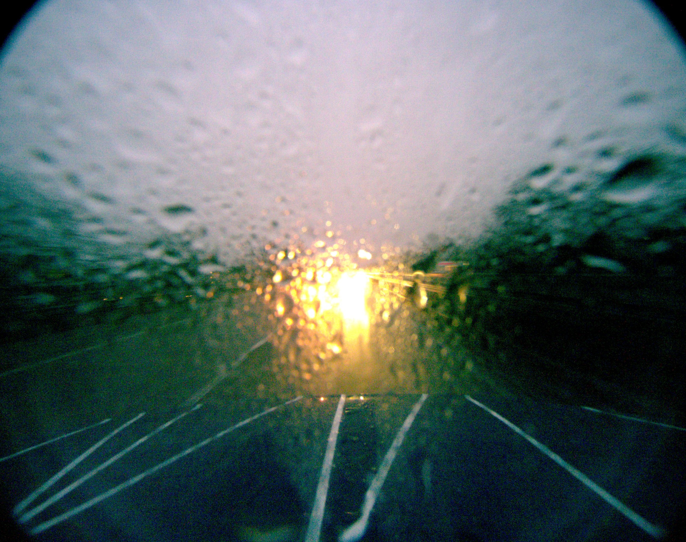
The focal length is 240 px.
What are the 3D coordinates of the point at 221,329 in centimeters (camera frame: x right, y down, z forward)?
(-384, 174, 754)

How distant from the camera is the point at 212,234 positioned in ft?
72.0

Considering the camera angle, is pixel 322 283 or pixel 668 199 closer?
pixel 668 199

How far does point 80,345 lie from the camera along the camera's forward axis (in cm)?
639

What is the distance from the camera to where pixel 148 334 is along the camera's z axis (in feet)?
24.1

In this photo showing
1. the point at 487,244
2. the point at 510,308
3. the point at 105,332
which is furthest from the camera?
the point at 487,244

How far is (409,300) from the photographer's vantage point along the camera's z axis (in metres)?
11.8

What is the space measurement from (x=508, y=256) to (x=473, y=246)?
10.0 metres

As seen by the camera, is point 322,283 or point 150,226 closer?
point 150,226

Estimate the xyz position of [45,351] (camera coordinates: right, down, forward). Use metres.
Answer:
(-7.35, 1.91, 5.91)

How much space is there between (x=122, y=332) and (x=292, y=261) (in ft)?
159

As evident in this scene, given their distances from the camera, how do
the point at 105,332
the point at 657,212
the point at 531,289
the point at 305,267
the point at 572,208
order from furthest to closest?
the point at 305,267
the point at 572,208
the point at 657,212
the point at 105,332
the point at 531,289

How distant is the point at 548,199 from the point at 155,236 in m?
36.9

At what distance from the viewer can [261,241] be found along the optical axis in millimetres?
46839

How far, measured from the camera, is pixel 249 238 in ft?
138

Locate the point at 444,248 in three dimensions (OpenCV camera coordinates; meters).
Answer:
(19.86, -4.99, 47.65)

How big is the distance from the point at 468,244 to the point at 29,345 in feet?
171

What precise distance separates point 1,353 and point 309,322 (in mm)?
7693

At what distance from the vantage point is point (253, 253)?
41.6 m

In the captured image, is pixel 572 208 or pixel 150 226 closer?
pixel 150 226

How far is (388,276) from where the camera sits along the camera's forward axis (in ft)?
83.9

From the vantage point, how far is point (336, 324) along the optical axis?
298 inches

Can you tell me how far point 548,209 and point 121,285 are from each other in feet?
137
